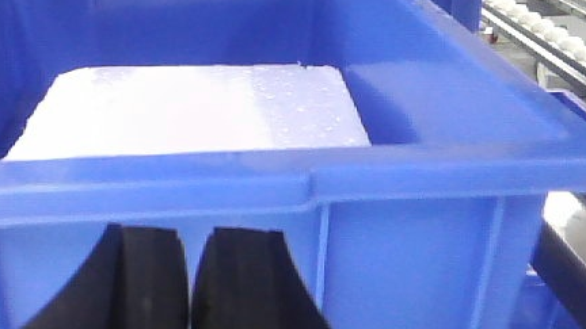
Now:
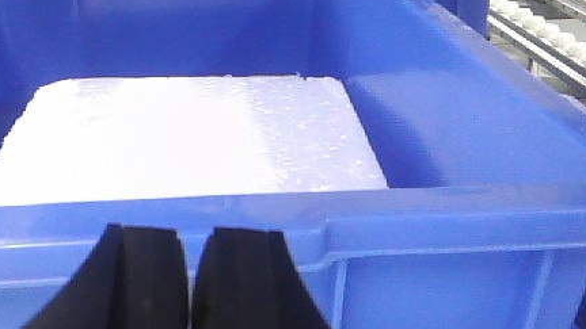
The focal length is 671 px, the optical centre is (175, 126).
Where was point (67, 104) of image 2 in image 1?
[84, 89]
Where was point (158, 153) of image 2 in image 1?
[168, 132]
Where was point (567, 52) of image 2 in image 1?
[560, 46]
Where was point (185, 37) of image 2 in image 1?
[193, 29]
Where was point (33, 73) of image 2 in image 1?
[52, 62]
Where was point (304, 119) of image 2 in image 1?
[303, 103]
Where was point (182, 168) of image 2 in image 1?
[191, 145]
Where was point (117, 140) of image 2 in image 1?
[131, 121]
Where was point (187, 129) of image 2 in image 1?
[196, 111]
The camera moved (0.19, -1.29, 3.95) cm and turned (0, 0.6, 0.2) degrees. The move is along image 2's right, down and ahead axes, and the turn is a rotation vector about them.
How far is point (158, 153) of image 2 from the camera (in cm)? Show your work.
Match in image 1: (168, 132)
Lens distortion: small
With the camera's turn undone = (168, 132) rotated by (0, -0.6, -0.2) degrees = (161, 132)
Disparity in y = 132 - 153 = -21 px
Pixels from centre = 132 - 126 = 6 px
Depth = (focal length * move down - pixels from centre * move ahead) / disparity = (671 * (-1.29) - 6 * 3.95) / (-21) = (-865.59 - 23.7) / (-21) = -889.29 / (-21) = 42.3 cm
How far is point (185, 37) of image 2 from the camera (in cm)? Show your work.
Match in image 1: (193, 29)
Lens distortion: small
With the camera's turn undone = (193, 29) rotated by (0, -0.6, -0.2) degrees = (186, 29)
Disparity in y = 29 - 37 = -8 px, too small to triangulate
Depth ~ 65.1 cm
